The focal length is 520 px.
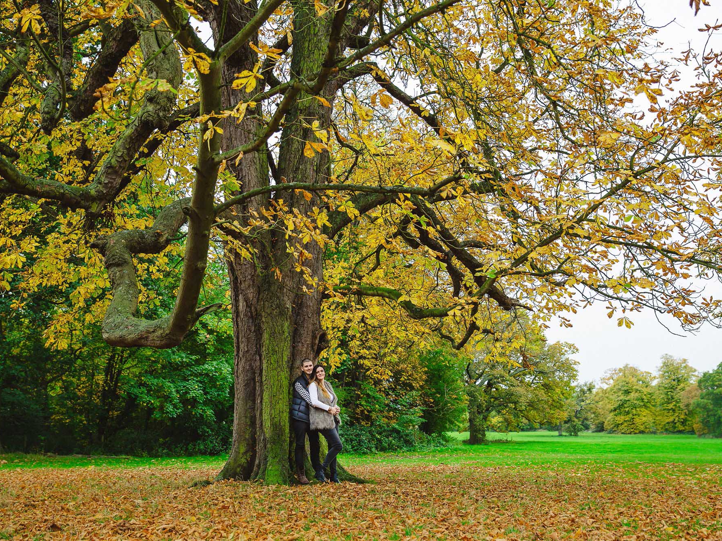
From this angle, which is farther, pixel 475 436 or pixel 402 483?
pixel 475 436

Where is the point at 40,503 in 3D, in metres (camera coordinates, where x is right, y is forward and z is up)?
(-3.91, 6.33, -2.85)

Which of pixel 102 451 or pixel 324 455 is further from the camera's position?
pixel 102 451

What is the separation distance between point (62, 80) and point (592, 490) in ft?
31.4

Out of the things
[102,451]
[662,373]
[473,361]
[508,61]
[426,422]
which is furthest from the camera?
[662,373]

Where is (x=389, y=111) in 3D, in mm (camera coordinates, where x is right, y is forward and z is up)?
(552, 9840, 3051)

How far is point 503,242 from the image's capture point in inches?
329

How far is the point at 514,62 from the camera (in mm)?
7713

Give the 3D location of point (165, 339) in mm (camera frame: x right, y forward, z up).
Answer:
(-1860, 4909, -657)

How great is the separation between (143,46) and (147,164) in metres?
1.61

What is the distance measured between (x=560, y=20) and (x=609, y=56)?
36.9 inches

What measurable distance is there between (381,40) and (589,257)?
16.0 ft

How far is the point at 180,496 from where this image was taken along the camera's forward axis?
649 cm

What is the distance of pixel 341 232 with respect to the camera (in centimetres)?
1339

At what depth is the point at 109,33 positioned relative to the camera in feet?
23.5

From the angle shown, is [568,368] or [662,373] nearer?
[568,368]

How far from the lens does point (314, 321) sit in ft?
26.9

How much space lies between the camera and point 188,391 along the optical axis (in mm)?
19456

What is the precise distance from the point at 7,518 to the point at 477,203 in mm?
8067

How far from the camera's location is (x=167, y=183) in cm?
1001

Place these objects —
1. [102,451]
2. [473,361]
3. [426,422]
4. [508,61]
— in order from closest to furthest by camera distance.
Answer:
[508,61] < [102,451] < [426,422] < [473,361]

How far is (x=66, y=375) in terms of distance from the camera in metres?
20.5

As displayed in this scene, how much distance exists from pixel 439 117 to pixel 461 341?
3.96 meters
